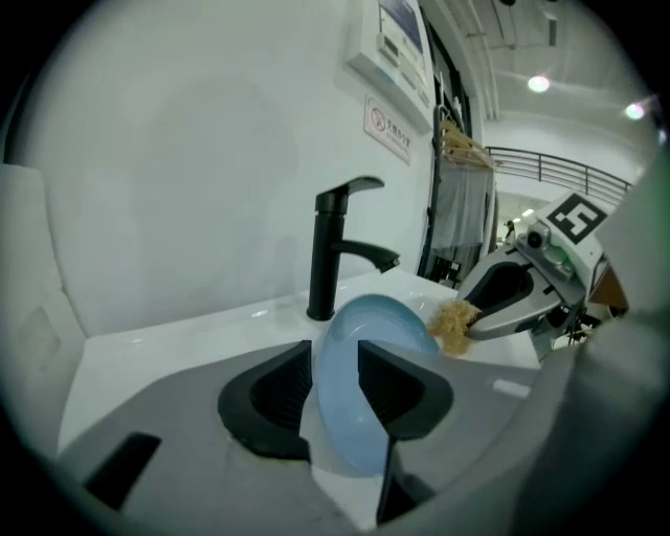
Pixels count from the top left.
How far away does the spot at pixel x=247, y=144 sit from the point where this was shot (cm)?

18.5

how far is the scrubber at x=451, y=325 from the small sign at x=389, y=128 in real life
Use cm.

52.0

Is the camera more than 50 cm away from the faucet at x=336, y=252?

No.

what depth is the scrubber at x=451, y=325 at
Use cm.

11.3

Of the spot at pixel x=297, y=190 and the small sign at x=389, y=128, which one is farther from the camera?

small sign at x=389, y=128

